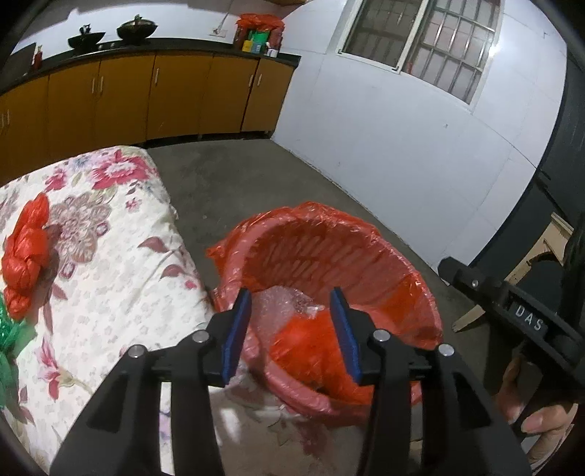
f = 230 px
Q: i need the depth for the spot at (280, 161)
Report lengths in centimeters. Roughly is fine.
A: 168 cm
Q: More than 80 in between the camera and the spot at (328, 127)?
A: no
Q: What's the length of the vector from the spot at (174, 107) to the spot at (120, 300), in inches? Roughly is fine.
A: 62 in
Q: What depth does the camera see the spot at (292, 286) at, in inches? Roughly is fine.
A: 15 in
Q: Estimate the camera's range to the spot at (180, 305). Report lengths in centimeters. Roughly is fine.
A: 16 cm
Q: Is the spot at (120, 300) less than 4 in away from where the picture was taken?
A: no
